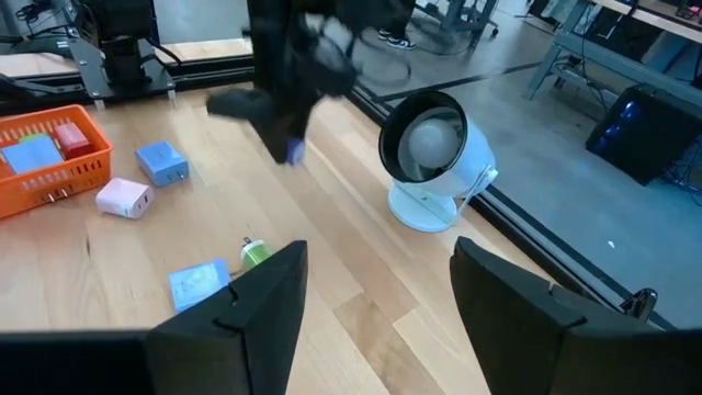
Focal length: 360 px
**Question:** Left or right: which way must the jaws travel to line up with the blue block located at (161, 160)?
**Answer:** left

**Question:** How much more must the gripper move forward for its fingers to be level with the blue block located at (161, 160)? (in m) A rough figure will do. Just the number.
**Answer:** 0.35

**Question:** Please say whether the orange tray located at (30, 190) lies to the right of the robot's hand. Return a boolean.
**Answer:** False

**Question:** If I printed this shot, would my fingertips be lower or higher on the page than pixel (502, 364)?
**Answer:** Higher

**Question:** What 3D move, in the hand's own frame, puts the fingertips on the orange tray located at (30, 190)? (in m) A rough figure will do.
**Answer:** 0.36 left / 0.07 down / 0.26 forward

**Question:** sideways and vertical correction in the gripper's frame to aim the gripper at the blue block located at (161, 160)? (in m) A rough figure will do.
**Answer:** 0.26 left / 0.07 down

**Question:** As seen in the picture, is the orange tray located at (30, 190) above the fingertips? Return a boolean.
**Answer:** True

